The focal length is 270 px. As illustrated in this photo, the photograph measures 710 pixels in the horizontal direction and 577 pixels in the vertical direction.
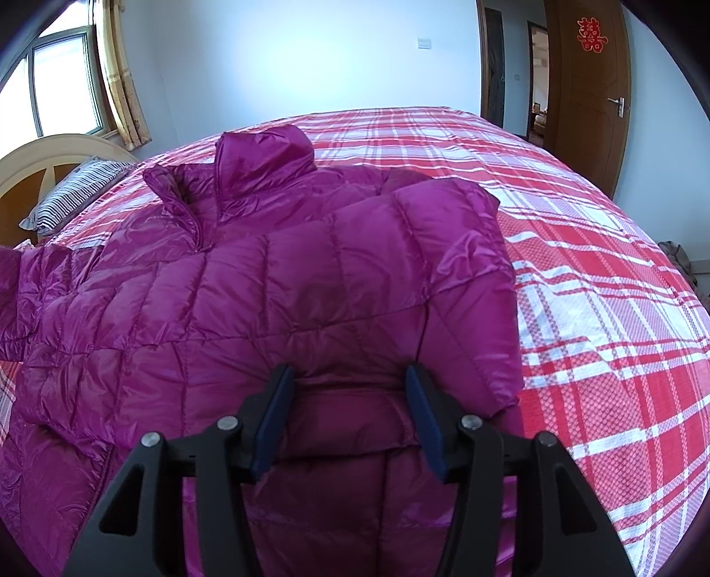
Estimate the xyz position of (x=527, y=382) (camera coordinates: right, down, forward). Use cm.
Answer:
(8.7, 3.8, 10.6)

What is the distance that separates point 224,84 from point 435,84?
1.534 m

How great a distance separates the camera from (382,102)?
4.965 ft

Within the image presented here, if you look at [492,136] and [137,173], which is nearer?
[492,136]

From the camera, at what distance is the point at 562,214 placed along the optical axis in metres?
0.210

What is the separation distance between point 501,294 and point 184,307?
170 millimetres

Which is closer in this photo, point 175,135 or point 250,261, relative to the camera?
point 250,261

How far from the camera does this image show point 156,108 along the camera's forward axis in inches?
52.27

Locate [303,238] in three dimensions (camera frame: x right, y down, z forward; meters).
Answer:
(-0.027, -0.040, 0.167)

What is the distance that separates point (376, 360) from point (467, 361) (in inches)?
1.55

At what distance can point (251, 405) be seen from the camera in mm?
84

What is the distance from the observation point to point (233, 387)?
4.50 inches

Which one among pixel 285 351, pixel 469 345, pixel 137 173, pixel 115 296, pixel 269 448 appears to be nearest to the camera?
pixel 269 448

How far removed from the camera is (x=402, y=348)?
11.7cm

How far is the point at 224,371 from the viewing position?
4.68 inches

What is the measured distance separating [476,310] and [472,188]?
0.096m

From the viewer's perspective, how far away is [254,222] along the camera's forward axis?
0.206m
